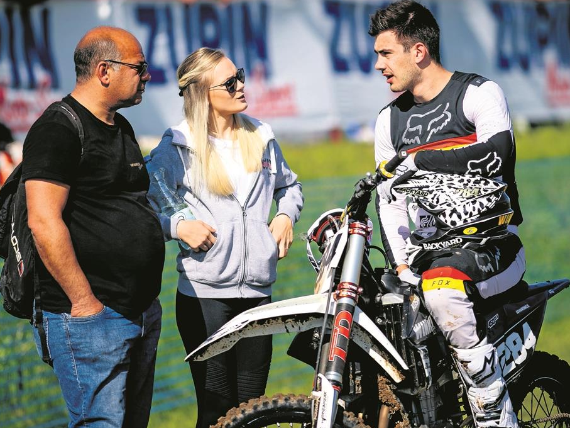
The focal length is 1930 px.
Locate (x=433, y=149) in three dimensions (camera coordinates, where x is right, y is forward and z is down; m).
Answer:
(0.61, 7.98, -0.27)

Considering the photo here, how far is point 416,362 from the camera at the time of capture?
792 centimetres

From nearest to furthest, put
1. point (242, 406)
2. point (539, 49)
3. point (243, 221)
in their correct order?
1. point (242, 406)
2. point (243, 221)
3. point (539, 49)

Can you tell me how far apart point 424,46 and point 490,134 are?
75 cm

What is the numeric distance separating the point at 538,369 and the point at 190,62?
2.13 meters

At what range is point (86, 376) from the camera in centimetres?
750

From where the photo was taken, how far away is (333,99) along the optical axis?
21044 mm

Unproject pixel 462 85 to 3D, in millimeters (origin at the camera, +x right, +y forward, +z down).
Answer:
(763, 8329, -550)

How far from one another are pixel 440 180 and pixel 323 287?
686 mm

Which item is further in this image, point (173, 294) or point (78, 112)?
point (173, 294)

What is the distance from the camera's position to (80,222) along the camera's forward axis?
24.5ft

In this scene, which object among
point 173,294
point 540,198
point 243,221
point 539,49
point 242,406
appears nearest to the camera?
point 242,406

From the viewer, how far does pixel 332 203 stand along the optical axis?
15.7 m

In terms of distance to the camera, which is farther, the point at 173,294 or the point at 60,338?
the point at 173,294

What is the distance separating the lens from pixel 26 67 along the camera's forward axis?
16472 mm

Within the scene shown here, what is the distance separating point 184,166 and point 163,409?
16.8 ft

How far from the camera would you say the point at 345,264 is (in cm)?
752

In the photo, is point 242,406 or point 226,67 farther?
point 226,67

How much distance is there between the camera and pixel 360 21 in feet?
71.8

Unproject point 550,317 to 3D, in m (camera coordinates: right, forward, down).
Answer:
(2.59, 18.92, 1.01)

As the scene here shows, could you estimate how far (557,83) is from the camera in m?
26.8

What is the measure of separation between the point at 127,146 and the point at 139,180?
0.47ft

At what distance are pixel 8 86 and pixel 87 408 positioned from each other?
29.7 feet
